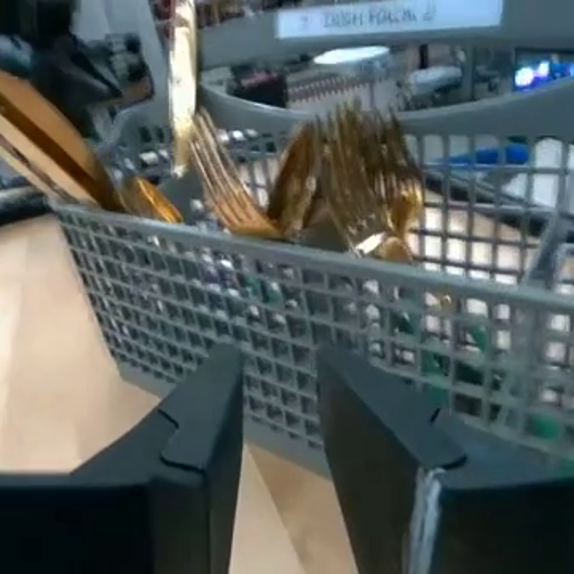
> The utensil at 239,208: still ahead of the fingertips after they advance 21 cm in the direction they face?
Nope
